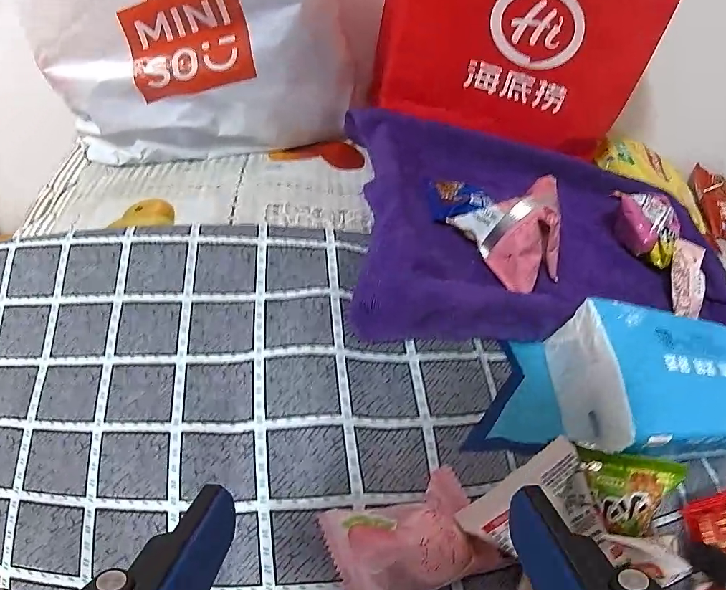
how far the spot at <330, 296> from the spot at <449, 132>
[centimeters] 21.5 centimeters
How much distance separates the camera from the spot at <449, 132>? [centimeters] 37.7 centimeters
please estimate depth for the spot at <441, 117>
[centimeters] 37.7 centimeters
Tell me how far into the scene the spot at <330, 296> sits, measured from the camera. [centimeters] 25.4 centimeters
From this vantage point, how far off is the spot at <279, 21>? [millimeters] 263 millimeters
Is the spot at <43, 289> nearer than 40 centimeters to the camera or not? Yep
